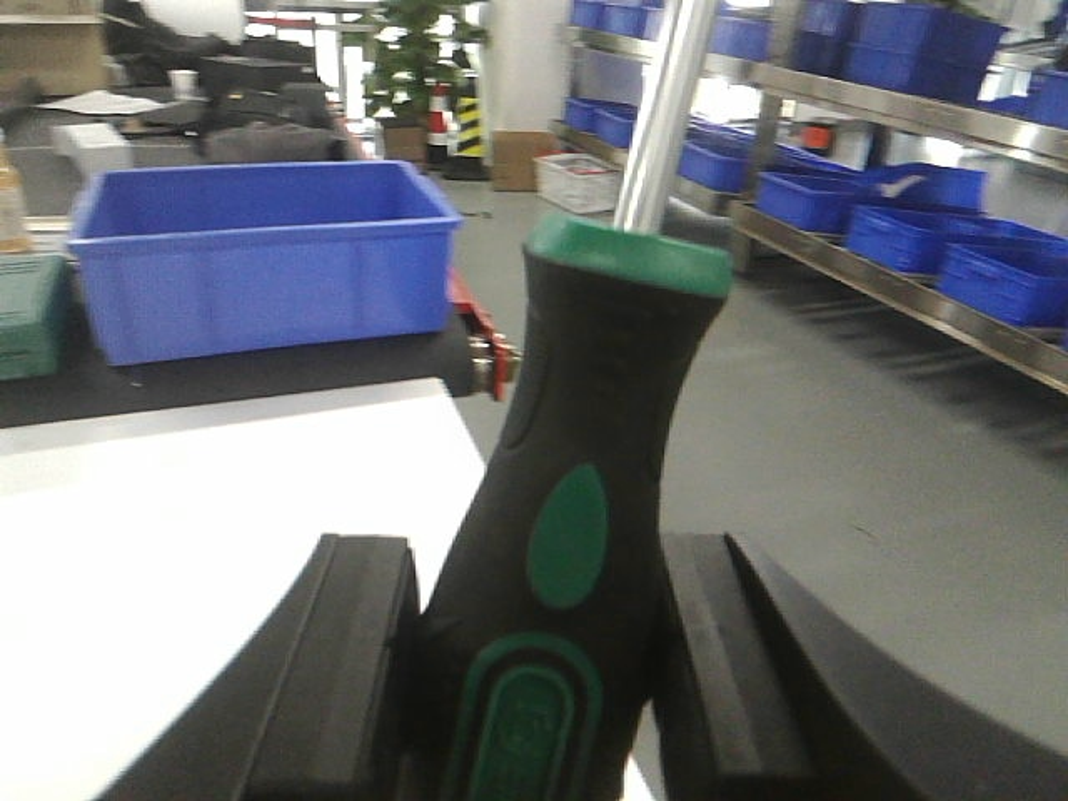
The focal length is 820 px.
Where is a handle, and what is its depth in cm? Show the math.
Position in the image: (539, 621)
Opposite edges: (472, 504), (657, 540)
Span in pixels = √((657 − 472)² + (540 − 504)²) = 188 px
Physical span ≈ 2.3 cm
Depth = focal length × physical span ÷ span in pixels = 820 × 2.3 ÷ 188 = 10.0 cm
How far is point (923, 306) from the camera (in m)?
2.571
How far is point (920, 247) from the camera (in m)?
2.689
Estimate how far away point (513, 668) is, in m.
0.096
